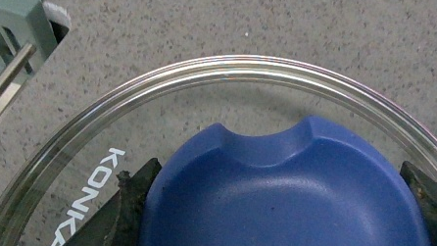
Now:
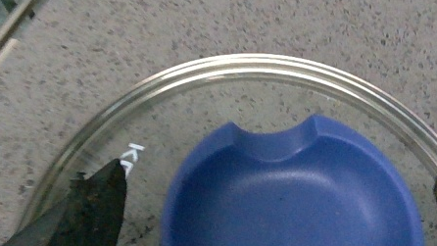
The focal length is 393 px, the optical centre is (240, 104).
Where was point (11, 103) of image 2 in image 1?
[8, 164]
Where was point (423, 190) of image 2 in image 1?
out of view
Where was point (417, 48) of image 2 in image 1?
hidden
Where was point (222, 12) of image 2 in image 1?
hidden
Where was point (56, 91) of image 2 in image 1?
hidden
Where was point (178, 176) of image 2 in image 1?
moved
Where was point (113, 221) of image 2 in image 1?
on the gripper
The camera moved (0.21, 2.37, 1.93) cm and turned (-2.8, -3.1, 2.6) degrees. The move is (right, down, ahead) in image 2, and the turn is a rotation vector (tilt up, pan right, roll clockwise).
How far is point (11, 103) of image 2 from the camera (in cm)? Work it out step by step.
Match in image 1: (8, 164)
Lens distortion: small
Without the rotation = (8, 164) rotated by (2.8, 3.1, -2.6) degrees = (40, 153)
Disparity in y = 153 − 103 = 50 px
Pixels from centre = 153 − 104 = 49 px
Depth = (focal length × move down − pixels from centre × move ahead) ÷ disparity = (393 × 2.37 − 49 × 1.93) ÷ 50 = (931.41 − 94.57) ÷ 50 = 836.84 ÷ 50 = 16.7 cm
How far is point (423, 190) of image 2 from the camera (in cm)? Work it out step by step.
Match in image 1: out of view, so can't triangulate
Depth ≈ 15.1 cm
